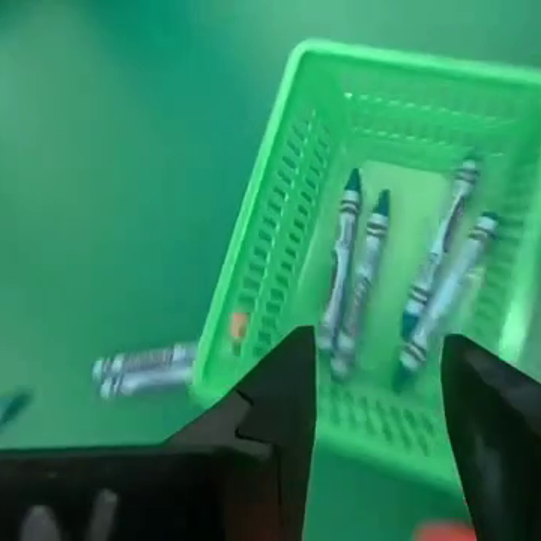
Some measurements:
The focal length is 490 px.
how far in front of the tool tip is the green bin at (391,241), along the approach I'd say 13.3 centimetres.
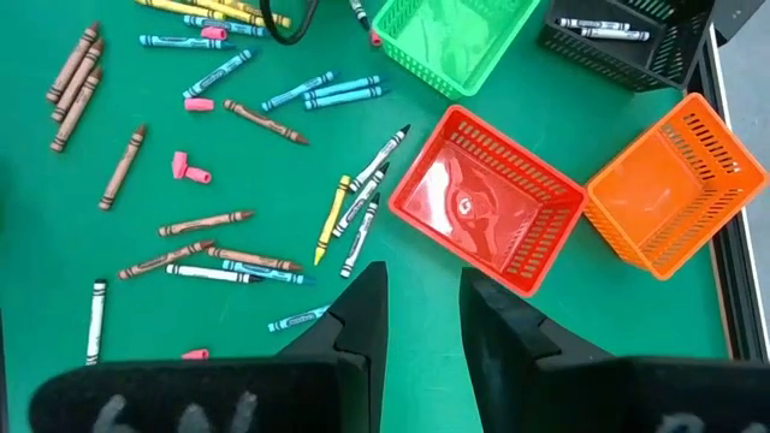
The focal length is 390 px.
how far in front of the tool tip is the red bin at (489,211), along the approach I'd say 27.6 centimetres.
